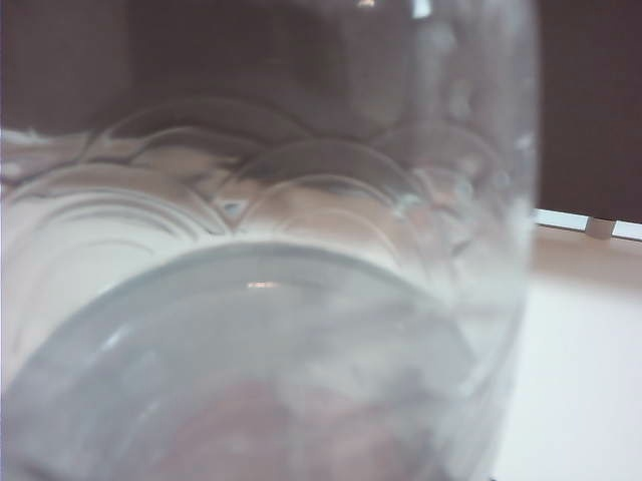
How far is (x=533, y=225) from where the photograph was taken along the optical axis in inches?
17.82

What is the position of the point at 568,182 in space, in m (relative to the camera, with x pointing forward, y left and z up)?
(0.409, -0.216, 0.050)

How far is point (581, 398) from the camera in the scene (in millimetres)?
261

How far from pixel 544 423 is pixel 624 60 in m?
0.28

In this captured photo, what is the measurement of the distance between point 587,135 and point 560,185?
0.05 meters

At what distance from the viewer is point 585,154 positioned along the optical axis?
392 mm

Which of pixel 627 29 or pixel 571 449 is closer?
pixel 571 449

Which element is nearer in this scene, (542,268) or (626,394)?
(626,394)

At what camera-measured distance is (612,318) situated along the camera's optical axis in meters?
0.33

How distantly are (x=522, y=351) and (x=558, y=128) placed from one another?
202 millimetres

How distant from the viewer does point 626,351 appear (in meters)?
0.30

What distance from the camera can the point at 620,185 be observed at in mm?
395

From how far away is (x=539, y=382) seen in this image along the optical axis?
27.2 cm

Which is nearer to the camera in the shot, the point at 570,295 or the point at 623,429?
the point at 623,429

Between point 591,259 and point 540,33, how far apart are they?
0.637ft

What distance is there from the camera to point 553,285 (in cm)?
36.4

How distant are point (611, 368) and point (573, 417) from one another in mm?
56

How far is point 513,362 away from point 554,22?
257mm

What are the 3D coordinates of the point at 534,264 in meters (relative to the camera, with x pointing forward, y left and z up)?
(0.393, -0.178, -0.021)

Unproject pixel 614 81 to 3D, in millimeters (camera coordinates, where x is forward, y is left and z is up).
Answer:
(356, -224, 123)

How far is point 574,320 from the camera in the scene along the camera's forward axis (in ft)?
1.06
